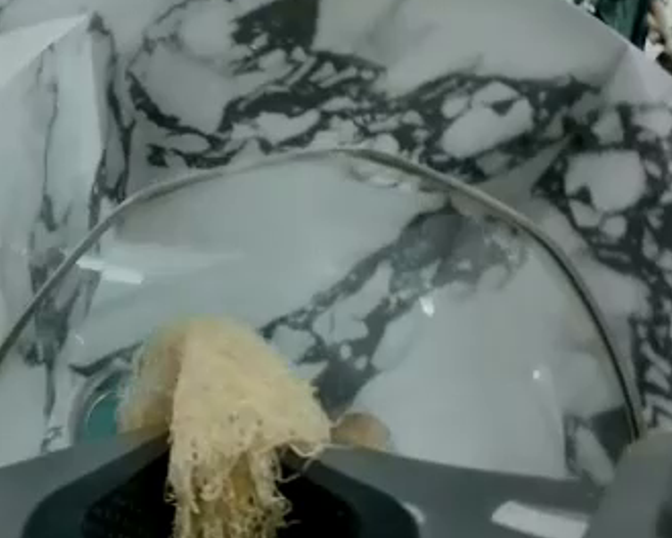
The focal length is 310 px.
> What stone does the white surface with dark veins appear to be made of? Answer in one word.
Marble
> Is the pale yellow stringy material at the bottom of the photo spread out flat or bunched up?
It is bunched up.
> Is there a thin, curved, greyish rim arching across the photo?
Yes, there is.
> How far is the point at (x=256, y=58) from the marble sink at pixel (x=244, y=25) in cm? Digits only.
2.1
